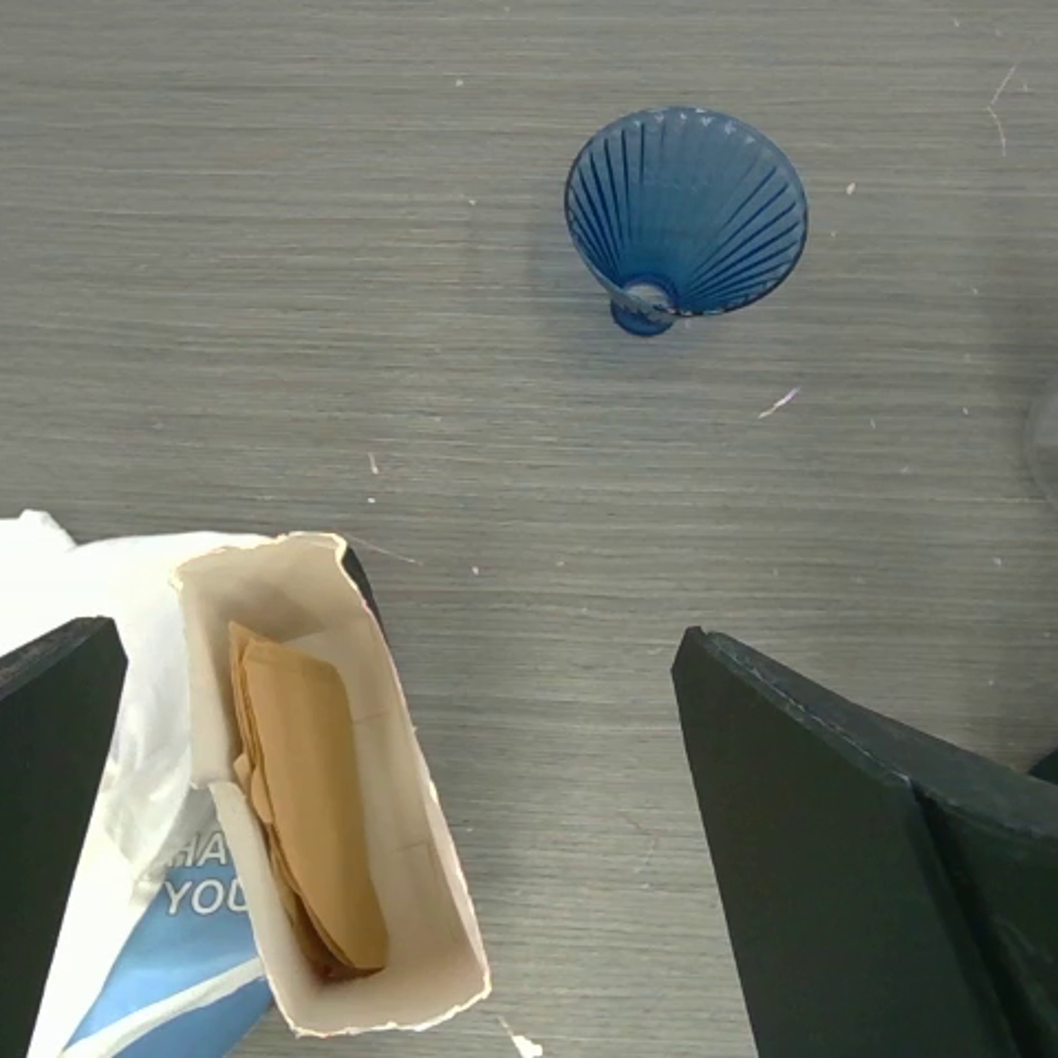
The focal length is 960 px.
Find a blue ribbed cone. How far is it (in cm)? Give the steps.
Position in the image: (684, 188)
Endpoints: (579, 247), (796, 174)
Apparent size = √((796 − 579)² + (247 − 174)²) = 229 px
True size ≈ 9.0 cm
Depth = focal length × true size ÷ apparent size = 960 × 9.0 ÷ 229 = 37.7 cm
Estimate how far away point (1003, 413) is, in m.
0.425
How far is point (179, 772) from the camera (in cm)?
33.8
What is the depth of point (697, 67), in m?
0.486
